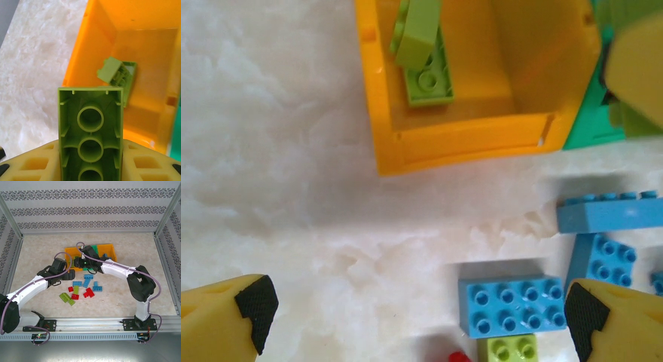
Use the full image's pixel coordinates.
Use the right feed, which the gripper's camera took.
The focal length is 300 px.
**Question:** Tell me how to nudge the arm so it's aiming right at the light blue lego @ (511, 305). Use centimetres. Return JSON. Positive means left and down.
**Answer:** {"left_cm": -5.7, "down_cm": 7.6}

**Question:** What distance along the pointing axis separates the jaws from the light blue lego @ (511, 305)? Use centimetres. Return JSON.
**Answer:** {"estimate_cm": 6.2}

